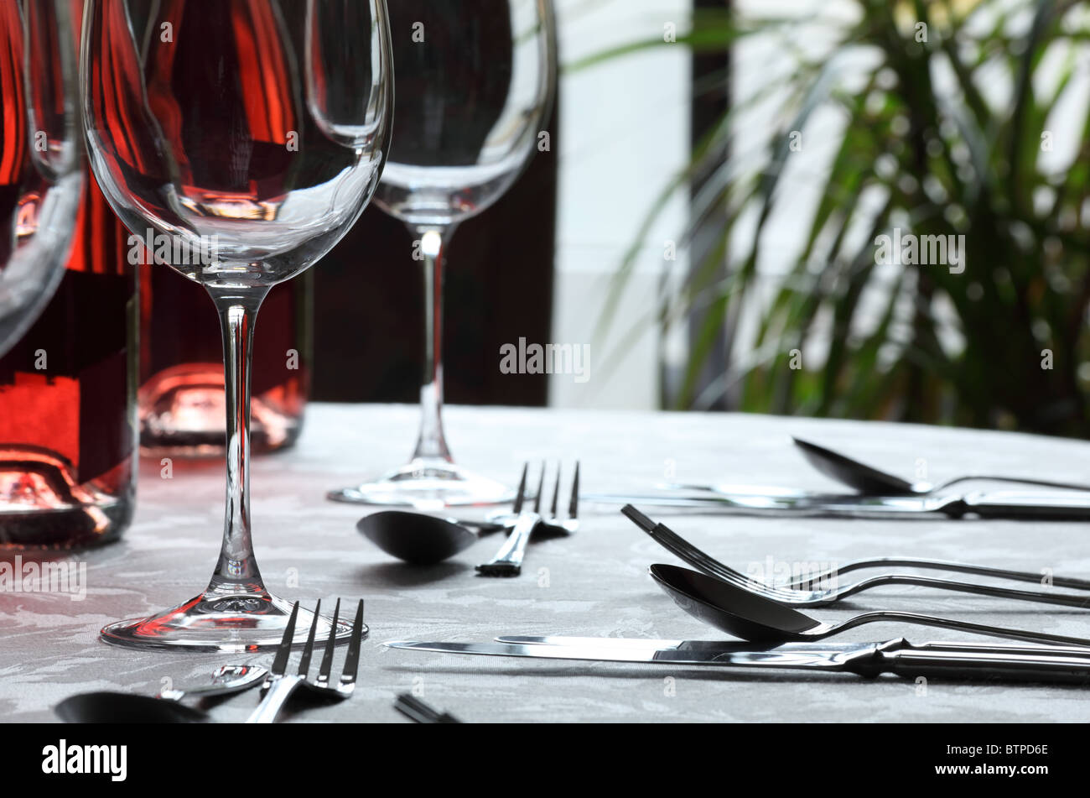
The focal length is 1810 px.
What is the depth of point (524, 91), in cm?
77.3
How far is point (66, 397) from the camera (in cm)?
62.8
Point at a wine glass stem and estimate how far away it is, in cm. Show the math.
Position in the image: (236, 441)
Edge pixels: (236, 291), (236, 592)
Apparent size = 592 - 291 = 301 px
Physical size ≈ 8.7 cm
Depth = focal length × physical size / apparent size = 1810 × 8.7 / 301 = 52.3 cm
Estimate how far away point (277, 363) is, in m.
0.882
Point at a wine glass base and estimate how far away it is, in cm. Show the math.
Position in the image: (224, 626)
Edge pixels: (99, 633), (365, 626)
Apparent size = √((365 - 99)² + (633 - 626)²) = 266 px
Physical size ≈ 7.5 cm
Depth = focal length × physical size / apparent size = 1810 × 7.5 / 266 = 51.0 cm
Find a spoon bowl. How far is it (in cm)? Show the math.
Position in the image: (730, 605)
Edge pixels: (650, 571), (820, 625)
Apparent size = √((820 - 650)² + (625 - 571)²) = 178 px
Physical size ≈ 4.9 cm
Depth = focal length × physical size / apparent size = 1810 × 4.9 / 178 = 49.8 cm
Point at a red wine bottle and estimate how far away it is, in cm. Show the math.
Position in the image: (202, 365)
Edge pixels: (141, 365), (308, 365)
Apparent size = 308 - 141 = 167 px
Physical size ≈ 8.0 cm
Depth = focal length × physical size / apparent size = 1810 × 8.0 / 167 = 86.7 cm
